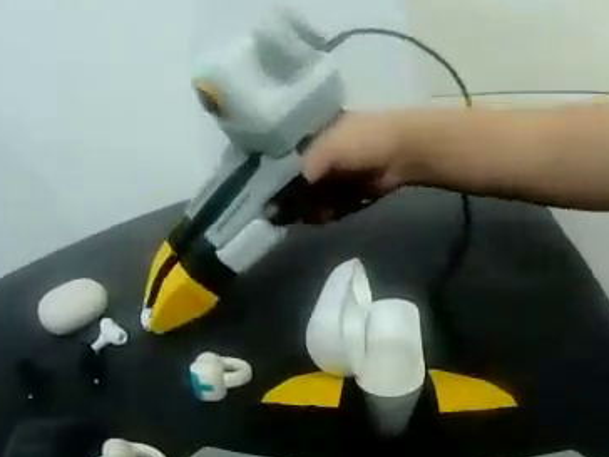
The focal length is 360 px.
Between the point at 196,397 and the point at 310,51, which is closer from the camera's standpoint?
the point at 196,397

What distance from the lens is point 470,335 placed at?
0.152m

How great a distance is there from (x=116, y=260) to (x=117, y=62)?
438 millimetres

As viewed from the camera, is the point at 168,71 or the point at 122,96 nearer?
the point at 122,96

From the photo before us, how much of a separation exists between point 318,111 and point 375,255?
0.137 meters

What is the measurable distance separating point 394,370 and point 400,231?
9.58 inches

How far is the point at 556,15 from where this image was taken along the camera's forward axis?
1.395 feet

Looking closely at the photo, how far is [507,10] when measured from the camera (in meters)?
0.465

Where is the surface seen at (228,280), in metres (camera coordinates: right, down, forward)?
(-0.042, 0.028, 0.189)

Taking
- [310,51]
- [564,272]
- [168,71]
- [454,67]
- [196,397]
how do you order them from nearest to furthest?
[196,397]
[310,51]
[564,272]
[454,67]
[168,71]

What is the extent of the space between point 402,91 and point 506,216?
36.8cm

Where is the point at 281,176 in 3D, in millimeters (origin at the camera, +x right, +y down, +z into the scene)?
(-12, -27, 184)

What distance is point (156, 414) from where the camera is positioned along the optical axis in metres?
0.132

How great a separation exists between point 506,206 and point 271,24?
0.333m

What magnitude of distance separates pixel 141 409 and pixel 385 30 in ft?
2.143

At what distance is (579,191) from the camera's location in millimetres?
181

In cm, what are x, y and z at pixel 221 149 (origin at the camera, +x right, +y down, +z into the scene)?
(-20.0, -17.9, 80.7)

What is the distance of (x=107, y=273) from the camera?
0.335 meters

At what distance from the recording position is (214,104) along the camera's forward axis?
0.594 feet

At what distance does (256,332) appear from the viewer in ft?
0.632

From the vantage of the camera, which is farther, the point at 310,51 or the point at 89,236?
the point at 89,236

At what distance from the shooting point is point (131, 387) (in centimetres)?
15.1

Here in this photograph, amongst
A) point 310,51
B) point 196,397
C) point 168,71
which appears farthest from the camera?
point 168,71
